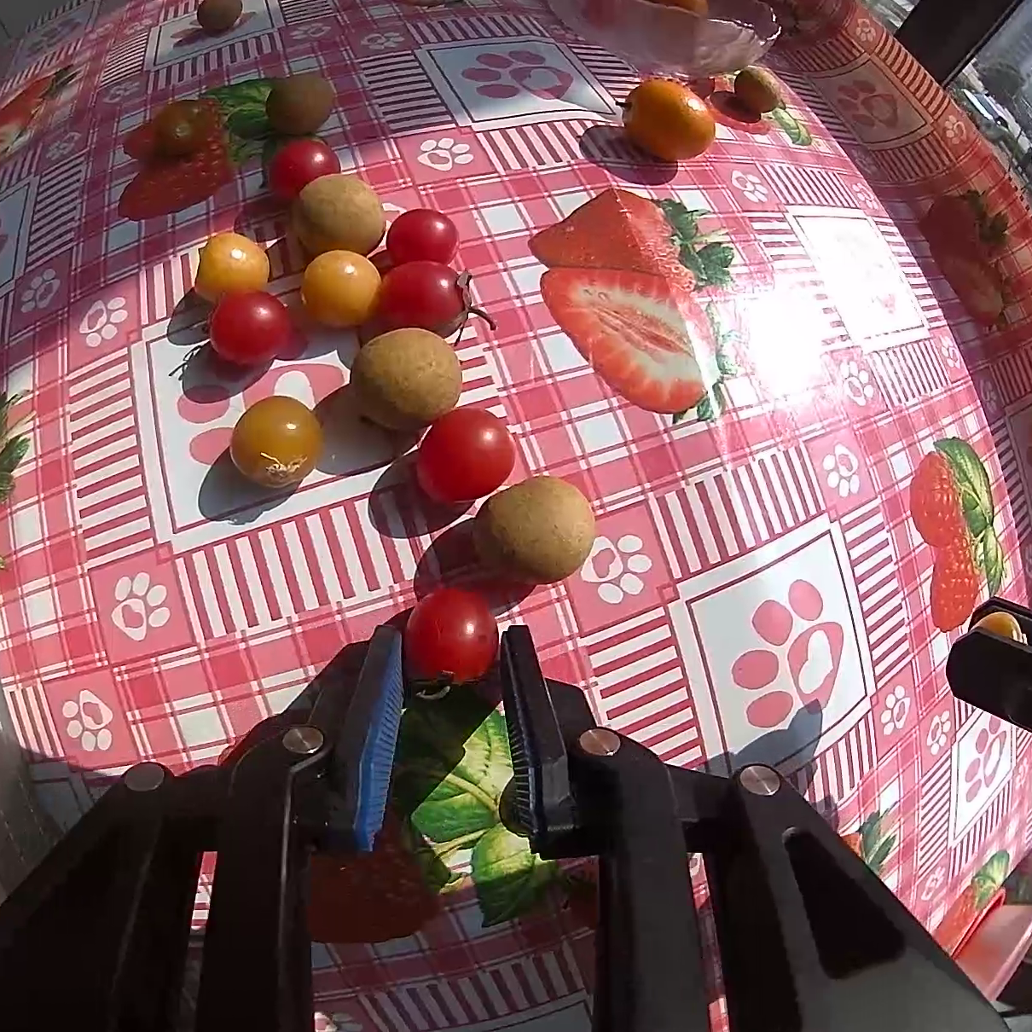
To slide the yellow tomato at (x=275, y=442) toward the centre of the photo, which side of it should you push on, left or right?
Left
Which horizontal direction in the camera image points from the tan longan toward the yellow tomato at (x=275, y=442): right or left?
Left
